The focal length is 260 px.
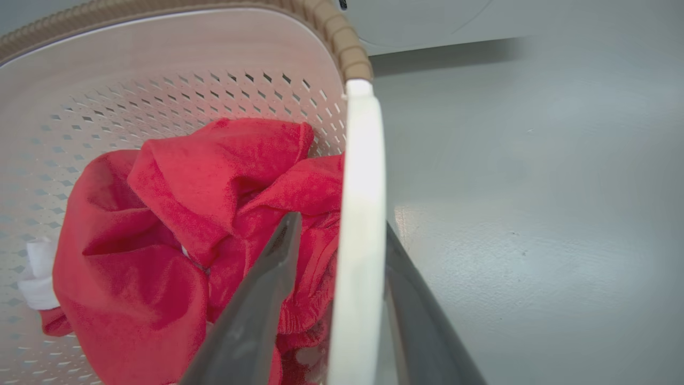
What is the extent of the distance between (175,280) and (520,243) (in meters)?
0.228

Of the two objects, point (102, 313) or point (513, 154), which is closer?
point (102, 313)

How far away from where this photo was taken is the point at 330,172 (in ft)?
0.480

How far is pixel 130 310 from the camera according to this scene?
0.475ft

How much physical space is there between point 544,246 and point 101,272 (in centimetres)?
27.4

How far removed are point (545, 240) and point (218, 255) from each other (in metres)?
0.215

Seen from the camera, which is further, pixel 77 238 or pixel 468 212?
pixel 468 212

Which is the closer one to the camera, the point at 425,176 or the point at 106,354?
the point at 106,354

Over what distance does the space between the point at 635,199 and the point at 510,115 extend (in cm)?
9.9

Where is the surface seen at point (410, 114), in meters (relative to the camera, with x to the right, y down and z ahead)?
(0.056, -0.081, 0.216)

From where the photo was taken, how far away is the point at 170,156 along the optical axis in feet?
0.462

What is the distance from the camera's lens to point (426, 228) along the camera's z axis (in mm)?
199

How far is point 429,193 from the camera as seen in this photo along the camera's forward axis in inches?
8.00

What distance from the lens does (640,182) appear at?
0.554 ft

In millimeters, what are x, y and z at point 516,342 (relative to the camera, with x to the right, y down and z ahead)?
(113, 84, 169)

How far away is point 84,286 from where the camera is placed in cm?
14.1

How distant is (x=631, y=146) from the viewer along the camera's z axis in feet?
0.572

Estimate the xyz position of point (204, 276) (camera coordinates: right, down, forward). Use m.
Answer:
(-0.084, 0.039, 0.161)

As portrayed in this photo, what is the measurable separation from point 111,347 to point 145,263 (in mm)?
51

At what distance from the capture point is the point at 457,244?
19.3 cm
